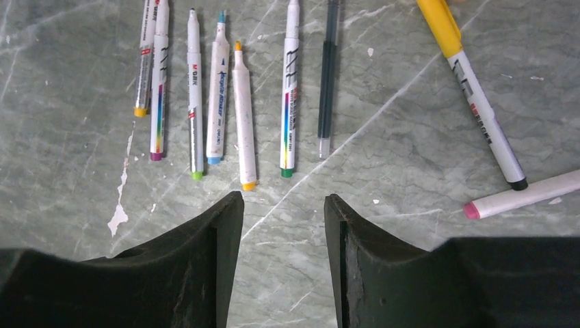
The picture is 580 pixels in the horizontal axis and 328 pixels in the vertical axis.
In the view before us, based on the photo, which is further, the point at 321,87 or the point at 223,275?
the point at 321,87

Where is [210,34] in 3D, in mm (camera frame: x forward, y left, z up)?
(221, 64, 96)

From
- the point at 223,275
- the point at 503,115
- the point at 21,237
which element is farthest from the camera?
the point at 21,237

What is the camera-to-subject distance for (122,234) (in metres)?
0.291

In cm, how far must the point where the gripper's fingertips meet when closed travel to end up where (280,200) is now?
9.5

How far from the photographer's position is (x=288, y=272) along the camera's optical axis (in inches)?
10.24

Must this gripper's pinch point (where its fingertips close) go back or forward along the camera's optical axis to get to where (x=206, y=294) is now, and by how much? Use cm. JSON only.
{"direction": "back", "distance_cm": 5.9}

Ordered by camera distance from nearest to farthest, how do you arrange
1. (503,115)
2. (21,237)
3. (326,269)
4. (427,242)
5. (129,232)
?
(503,115)
(427,242)
(326,269)
(129,232)
(21,237)

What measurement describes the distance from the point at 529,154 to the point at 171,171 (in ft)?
0.894

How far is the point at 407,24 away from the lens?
0.627 feet

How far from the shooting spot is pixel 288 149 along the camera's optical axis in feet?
0.722

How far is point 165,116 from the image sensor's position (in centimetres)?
24.7

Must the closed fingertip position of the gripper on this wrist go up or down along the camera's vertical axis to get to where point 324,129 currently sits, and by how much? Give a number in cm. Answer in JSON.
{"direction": "up", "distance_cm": 4.2}

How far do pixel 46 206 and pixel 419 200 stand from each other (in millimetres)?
360

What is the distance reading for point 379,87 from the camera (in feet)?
0.672

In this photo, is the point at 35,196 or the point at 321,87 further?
the point at 35,196

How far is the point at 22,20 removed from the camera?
0.253m

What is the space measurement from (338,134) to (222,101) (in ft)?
0.299

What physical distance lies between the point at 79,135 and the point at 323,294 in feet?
0.867

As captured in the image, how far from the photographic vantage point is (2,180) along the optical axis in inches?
12.12

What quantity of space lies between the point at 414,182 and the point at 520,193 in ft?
0.217

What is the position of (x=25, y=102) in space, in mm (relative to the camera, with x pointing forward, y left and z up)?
(275, 253, 57)

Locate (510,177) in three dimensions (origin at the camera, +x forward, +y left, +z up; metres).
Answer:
(0.193, -0.141, -0.010)

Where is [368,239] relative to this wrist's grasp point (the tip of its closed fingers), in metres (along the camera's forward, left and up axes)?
(-0.064, -0.027, -0.003)

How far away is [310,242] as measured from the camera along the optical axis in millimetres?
248

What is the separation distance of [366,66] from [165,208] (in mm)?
211

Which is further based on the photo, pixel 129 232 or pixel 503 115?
pixel 129 232
